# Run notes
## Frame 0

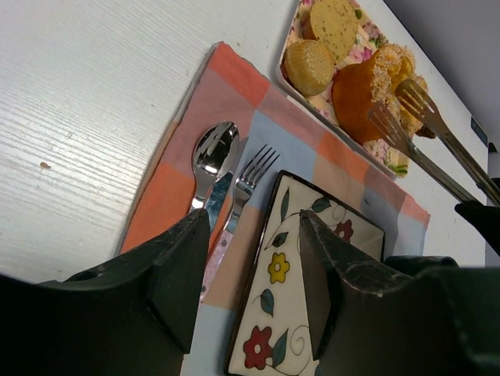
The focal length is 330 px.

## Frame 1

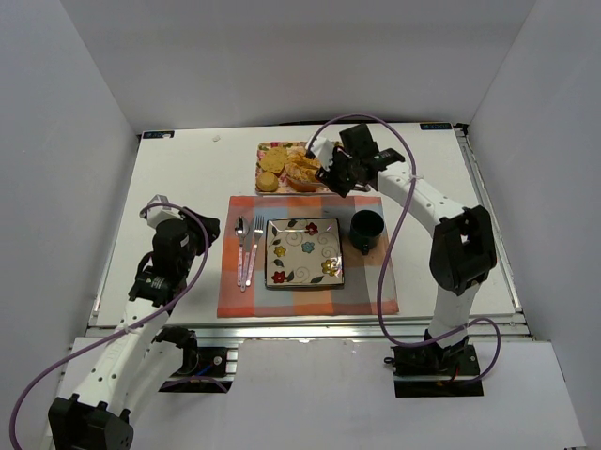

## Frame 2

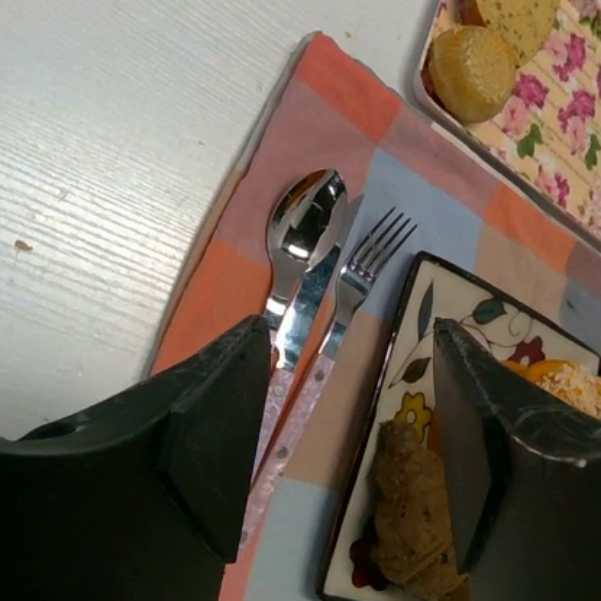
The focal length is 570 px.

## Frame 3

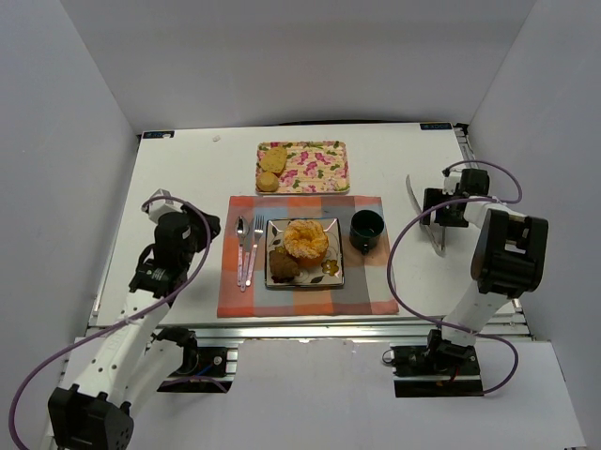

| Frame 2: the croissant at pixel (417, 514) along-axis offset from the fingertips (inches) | 0.2 |
